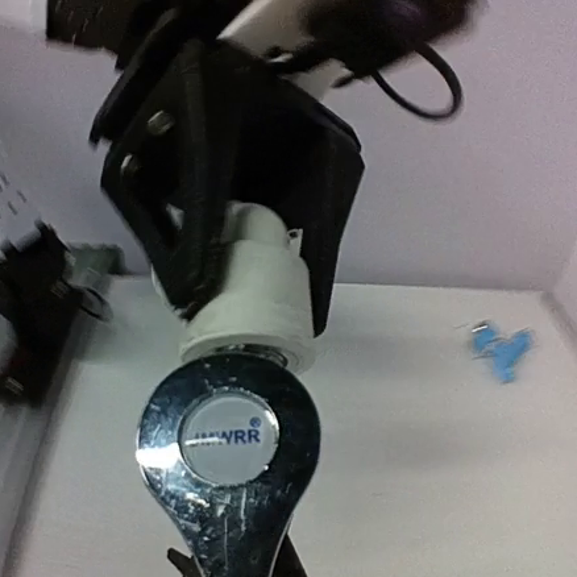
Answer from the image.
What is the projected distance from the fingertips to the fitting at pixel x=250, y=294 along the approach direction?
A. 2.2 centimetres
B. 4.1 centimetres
B.

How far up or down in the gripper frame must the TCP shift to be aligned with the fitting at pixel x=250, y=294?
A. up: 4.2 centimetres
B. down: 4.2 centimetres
A.

